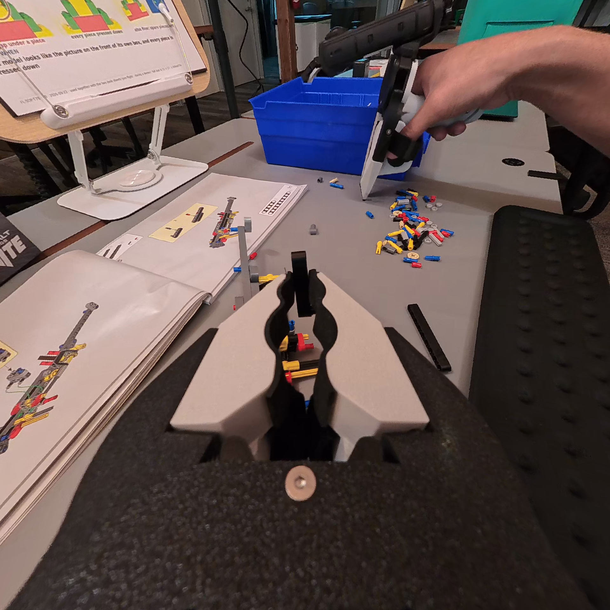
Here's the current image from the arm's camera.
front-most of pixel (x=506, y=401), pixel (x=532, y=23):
pixel (x=506, y=401)
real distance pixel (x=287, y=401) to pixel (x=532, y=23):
135.8cm
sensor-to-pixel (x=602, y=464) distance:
14.6cm
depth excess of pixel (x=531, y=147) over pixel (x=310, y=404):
30.8cm
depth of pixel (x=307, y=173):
46.9cm
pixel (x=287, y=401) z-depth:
19.6cm
